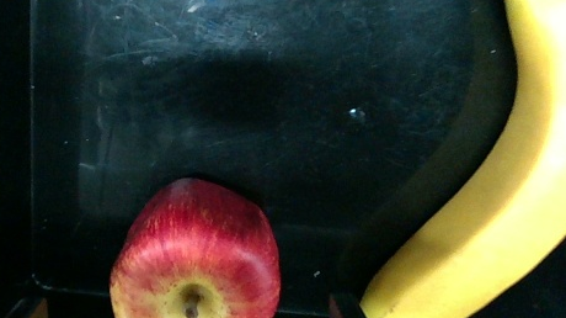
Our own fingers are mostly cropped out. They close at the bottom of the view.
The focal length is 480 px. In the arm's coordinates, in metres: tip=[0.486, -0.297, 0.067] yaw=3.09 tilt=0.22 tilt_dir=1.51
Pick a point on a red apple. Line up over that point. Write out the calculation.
Red apple: pixel (195, 274)
Going straight down, the gripper lands at: (193, 286)
Offset right in the picture ≈ 0.001 m
Offset up in the picture ≈ 0.005 m
Picture right, in the arm's axes = (cos(yaw), sin(yaw)) = (cos(3.09), sin(3.09)) = (-0.999, 0.052)
Picture up, in the arm's axes = (-sin(yaw), cos(yaw)) = (-0.052, -0.999)
Move = offset right × picture right + offset up × picture up = 0.001 × (-0.999, 0.052) + 0.005 × (-0.052, -0.999) = (-0.001, -0.005) m
Target = tip + move = (0.486, -0.297) + (-0.001, -0.005) = (0.485, -0.302) m
Distance to move = √((-0.001)² + (-0.005)²) = 0.005 m
Lined up before moving (within 0.02 m)? 0.005 < 0.02, so yes
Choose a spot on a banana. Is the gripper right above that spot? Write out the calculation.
Banana: pixel (527, 184)
Going straight down, the gripper lands at: (193, 286)
Offset right in the picture ≈ 0.136 m
Offset up in the picture ≈ 0.026 m
Picture right, in the arm's axes = (cos(yaw), sin(yaw)) = (cos(3.09), sin(3.09)) = (-0.999, 0.052)
Picture up, in the arm's axes = (-sin(yaw), cos(yaw)) = (-0.052, -0.999)
Move = offset right × picture right + offset up × picture up = 0.136 × (-0.999, 0.052) + 0.026 × (-0.052, -0.999) = (-0.137, -0.019) m
Target = tip + move = (0.486, -0.297) + (-0.137, -0.019) = (0.349, -0.316) m
Distance to move = √((-0.137)² + (-0.019)²) = 0.138 m
Lined up (within 0.02 m)? 0.138 ≥ 0.02, so no
